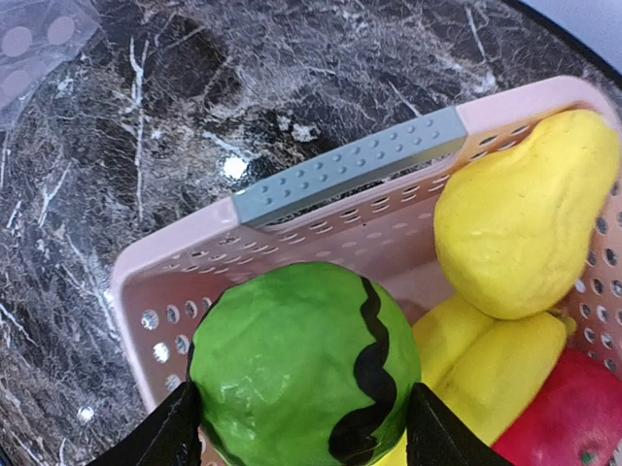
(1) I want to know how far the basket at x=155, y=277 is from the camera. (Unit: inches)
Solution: ~5.1in
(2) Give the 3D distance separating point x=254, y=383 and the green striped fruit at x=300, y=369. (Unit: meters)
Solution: ~0.012m
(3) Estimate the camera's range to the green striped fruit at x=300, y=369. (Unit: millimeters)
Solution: ~78mm
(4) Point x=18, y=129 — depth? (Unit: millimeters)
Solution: ~269mm
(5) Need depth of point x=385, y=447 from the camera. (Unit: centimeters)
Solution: ~8.4cm
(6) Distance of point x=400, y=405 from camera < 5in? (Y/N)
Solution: Y
